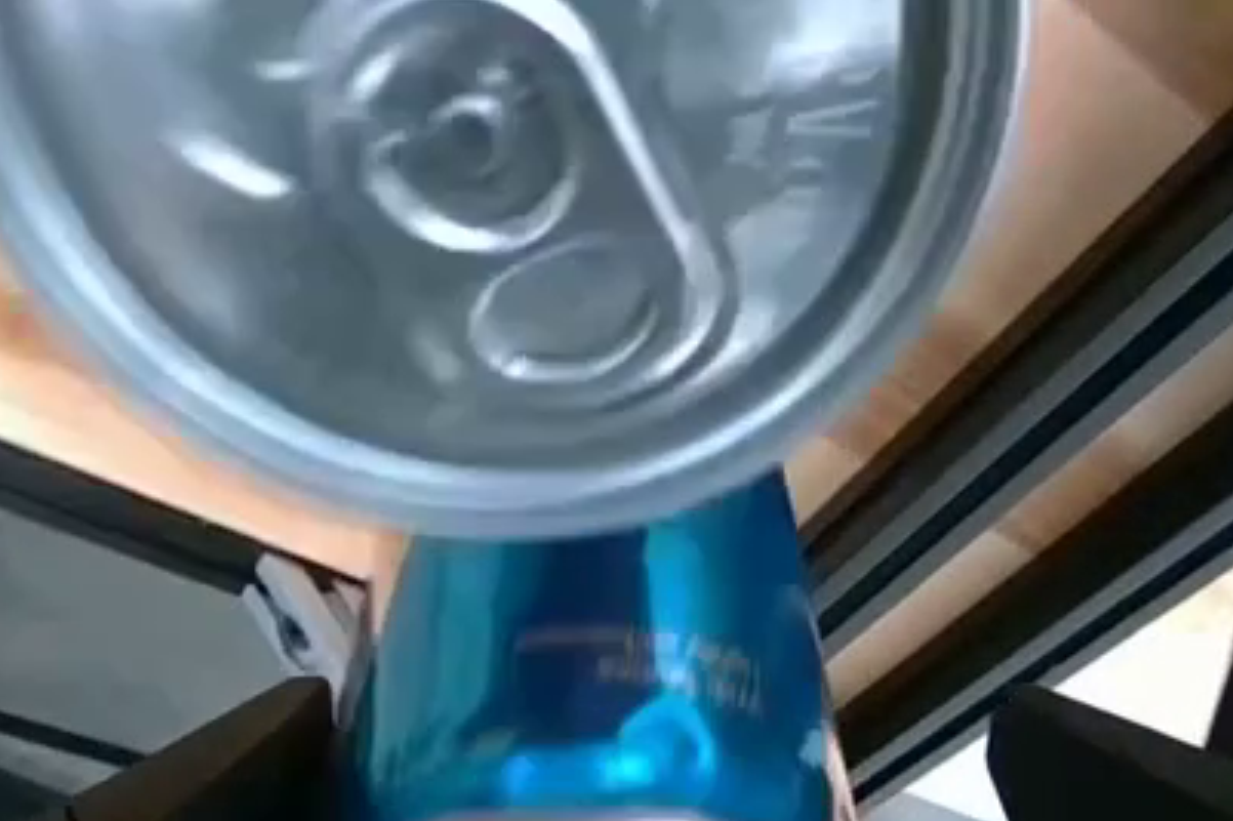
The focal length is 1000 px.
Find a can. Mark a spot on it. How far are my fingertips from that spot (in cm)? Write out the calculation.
Where the fingertips would meet: at (690, 716), depth: about 10.9 cm
Can: at (502, 250), depth: about 5.3 cm
Ahead = object depth - fingertip depth = 5.3 - 10.9 = -5.6 cm
Right of the fingertips: about -1.5 cm
Down from the fingertips: about -3.4 cm
Total distance = sqrt(ahead^2 + right^2 + down^2) = sqrt((-5.6)^2 + (-1.5)^2 + (-3.4)^2) = 6.7 cm
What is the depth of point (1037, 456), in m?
0.20
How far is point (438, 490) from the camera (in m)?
0.06
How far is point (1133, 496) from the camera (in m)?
0.22
